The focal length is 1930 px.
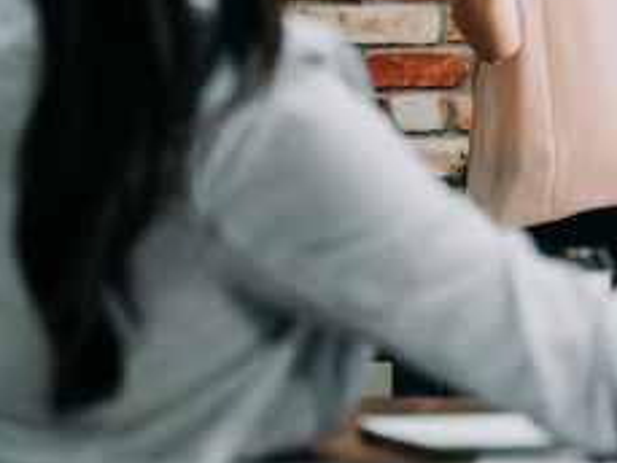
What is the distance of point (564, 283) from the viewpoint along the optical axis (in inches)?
34.6

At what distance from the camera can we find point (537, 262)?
0.87 metres

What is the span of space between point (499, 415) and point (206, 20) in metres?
0.47

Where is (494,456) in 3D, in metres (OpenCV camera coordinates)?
(0.10, 0.12, 1.01)

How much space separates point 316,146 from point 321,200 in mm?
23

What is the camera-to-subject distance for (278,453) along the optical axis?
3.35 ft

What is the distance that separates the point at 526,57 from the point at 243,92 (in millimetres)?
1657

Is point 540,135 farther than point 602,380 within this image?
Yes

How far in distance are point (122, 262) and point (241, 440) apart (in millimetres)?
110

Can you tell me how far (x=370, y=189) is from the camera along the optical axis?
2.68ft

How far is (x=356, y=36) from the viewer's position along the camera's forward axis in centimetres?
314

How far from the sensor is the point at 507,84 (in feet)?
8.03

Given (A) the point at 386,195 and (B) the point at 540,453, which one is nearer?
(A) the point at 386,195

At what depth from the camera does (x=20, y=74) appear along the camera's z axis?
864 millimetres

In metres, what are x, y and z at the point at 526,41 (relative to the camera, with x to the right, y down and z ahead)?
(0.28, -0.24, 2.44)

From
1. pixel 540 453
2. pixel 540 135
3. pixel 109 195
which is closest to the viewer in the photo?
pixel 109 195

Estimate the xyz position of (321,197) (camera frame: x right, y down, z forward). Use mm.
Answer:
(6, -14, 816)

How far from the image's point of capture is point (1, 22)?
2.90 ft

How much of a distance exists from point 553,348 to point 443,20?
2314mm

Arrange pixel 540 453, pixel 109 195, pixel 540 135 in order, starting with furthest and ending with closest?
pixel 540 135
pixel 540 453
pixel 109 195

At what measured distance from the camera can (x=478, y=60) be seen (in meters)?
2.54

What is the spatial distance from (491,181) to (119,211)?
5.52ft

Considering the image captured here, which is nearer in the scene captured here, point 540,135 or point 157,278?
point 157,278
